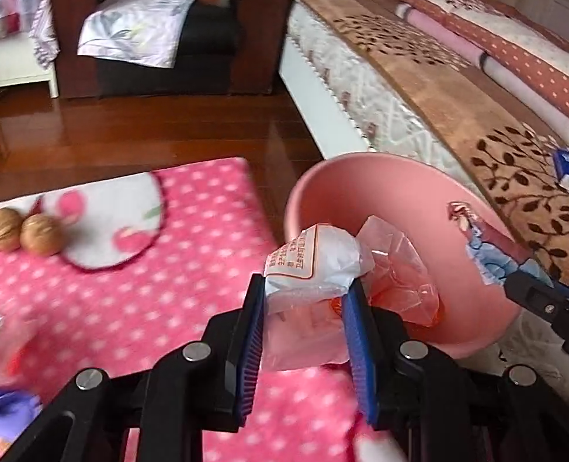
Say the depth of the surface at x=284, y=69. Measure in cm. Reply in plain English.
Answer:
From the lens, the surface at x=284, y=69 is about 135.7 centimetres away.
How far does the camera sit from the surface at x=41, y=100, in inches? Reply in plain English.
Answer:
The camera sees the surface at x=41, y=100 at a depth of 49.3 inches.
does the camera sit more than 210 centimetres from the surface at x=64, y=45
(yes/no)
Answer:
No.
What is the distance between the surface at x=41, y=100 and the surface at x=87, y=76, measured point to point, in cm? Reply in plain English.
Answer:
The vector from the surface at x=41, y=100 to the surface at x=87, y=76 has a length of 30.4 centimetres.
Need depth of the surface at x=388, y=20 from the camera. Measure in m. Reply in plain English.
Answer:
Along the camera's viewing axis, the surface at x=388, y=20 is 0.927 metres out.
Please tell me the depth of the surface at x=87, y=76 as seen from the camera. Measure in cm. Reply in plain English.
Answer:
Looking through the camera, the surface at x=87, y=76 is about 118.4 centimetres away.
